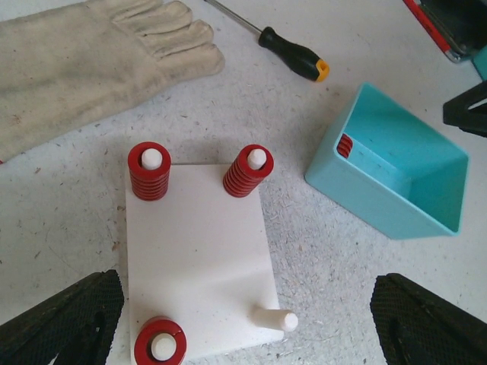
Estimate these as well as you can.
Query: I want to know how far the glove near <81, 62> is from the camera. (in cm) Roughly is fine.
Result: 27 centimeters.
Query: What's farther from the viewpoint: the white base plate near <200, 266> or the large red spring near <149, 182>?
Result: The white base plate.
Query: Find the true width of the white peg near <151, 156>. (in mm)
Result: 14 millimeters.
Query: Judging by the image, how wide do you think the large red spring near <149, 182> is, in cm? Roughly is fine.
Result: 3 centimeters.
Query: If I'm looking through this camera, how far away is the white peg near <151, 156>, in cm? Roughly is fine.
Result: 20 centimeters.
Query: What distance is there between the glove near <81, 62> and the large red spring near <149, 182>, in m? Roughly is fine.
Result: 0.15 meters.
